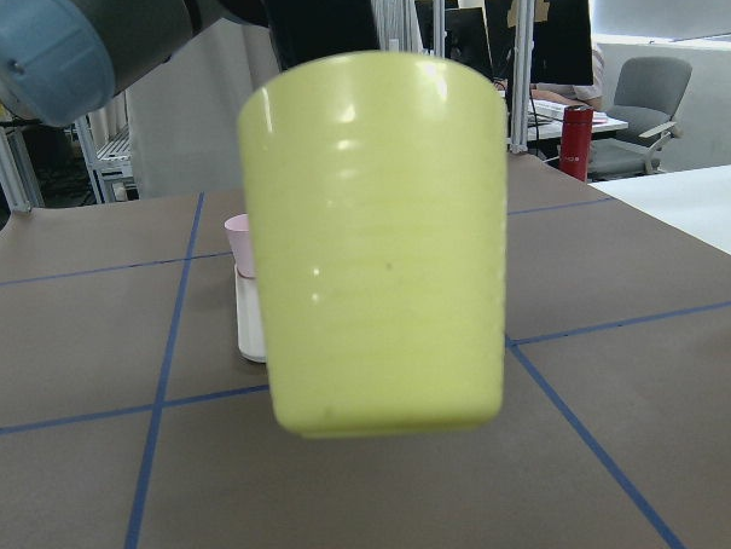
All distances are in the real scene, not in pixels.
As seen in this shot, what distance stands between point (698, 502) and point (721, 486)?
2.9cm

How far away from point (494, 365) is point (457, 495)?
1.112 ft

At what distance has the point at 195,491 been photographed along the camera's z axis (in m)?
0.484

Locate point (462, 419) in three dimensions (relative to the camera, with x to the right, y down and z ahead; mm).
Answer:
(26, 39, 152)

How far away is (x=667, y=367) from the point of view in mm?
593

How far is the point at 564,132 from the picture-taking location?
1288 millimetres

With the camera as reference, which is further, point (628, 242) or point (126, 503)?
point (628, 242)

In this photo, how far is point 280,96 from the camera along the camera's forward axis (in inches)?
6.30

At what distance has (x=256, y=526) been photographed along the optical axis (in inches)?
17.56

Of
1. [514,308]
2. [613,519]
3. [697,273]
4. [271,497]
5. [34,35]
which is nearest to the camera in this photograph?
[34,35]

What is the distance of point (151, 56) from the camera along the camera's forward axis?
0.333 m

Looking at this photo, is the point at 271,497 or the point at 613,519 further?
the point at 271,497

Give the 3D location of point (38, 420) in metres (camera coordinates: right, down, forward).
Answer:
(-0.346, 0.154, 0.589)

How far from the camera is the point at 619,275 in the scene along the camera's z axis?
0.789 meters

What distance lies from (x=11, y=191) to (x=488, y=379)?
4.416ft

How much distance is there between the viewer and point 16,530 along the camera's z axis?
45.9cm

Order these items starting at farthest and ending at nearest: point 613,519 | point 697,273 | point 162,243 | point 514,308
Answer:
point 162,243 → point 697,273 → point 514,308 → point 613,519

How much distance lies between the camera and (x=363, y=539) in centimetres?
42.9

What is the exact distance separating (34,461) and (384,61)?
0.552m

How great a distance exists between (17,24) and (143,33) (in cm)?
6.2

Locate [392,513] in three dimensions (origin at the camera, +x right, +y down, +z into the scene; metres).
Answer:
(0.021, 0.192, 0.449)

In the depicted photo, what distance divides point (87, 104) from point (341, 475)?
1.147 ft
